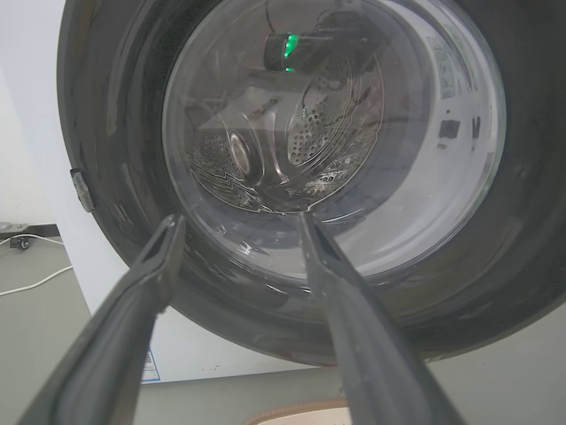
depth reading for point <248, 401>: 53.7cm
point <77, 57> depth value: 23.3cm
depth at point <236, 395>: 54.6cm
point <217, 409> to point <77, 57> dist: 58.3cm
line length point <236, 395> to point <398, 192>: 46.7cm
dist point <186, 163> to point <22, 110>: 18.3cm
